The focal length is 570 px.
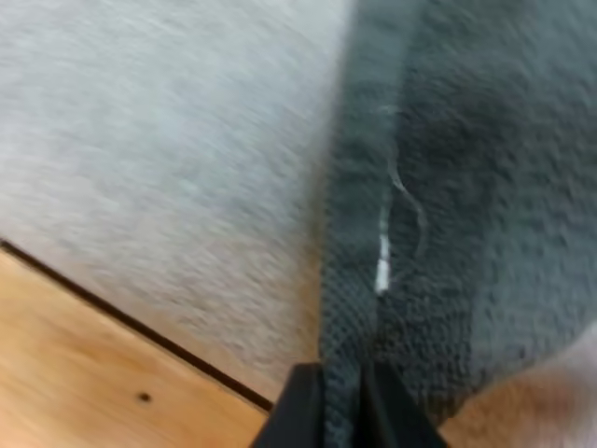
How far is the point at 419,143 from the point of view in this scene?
0.471ft

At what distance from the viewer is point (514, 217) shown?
138mm

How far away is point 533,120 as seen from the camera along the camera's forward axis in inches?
5.54

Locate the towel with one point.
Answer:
[448,216]

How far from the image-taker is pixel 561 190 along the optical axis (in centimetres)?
13.9

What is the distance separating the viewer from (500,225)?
0.138 m

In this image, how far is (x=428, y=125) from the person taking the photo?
0.143 m

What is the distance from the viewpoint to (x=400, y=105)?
144 mm
